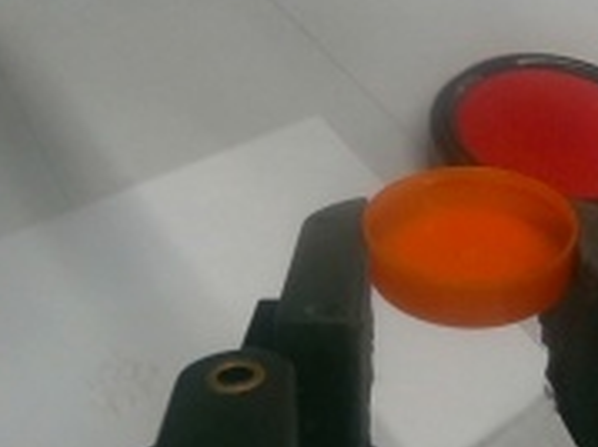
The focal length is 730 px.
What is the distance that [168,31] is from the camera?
0.804 ft

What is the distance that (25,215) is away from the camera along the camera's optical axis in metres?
0.193

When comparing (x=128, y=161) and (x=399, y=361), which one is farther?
(x=128, y=161)

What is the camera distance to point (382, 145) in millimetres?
207

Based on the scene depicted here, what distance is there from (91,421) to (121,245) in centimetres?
4.7

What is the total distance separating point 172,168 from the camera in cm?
20.2

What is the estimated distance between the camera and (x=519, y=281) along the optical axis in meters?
0.075

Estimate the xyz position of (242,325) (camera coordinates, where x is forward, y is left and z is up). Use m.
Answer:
(0.168, 0.012, -0.023)

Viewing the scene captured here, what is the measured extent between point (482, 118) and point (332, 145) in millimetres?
43

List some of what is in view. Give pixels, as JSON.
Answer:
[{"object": "flat orange cap", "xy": [469, 245]}]

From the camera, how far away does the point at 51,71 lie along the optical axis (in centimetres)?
23.2

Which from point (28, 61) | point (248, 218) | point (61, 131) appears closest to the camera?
point (248, 218)

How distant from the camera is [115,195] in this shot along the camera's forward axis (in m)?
0.196

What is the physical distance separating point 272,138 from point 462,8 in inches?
3.79

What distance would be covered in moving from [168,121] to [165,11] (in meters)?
0.057

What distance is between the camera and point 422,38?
0.243 m

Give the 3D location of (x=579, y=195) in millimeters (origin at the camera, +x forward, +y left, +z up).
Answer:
(176, -71, 7)

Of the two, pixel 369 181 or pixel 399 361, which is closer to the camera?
pixel 399 361
